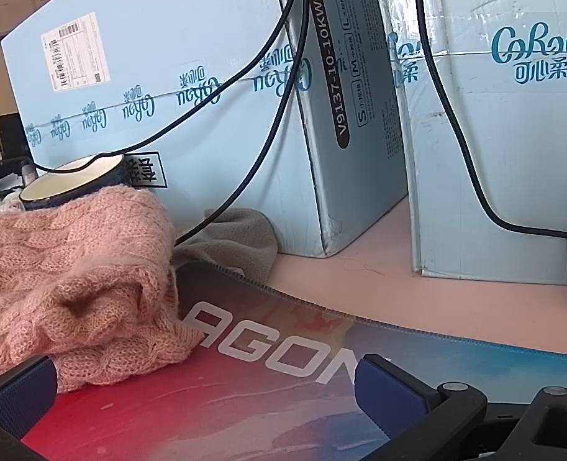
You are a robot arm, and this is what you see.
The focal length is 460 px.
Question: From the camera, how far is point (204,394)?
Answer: 21.8 cm

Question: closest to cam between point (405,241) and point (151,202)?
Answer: point (151,202)

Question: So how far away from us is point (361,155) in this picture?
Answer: 36.0 cm

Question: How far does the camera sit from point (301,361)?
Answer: 23.3 cm

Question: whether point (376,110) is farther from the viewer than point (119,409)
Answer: yes

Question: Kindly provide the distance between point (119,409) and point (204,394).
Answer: 4.4 cm

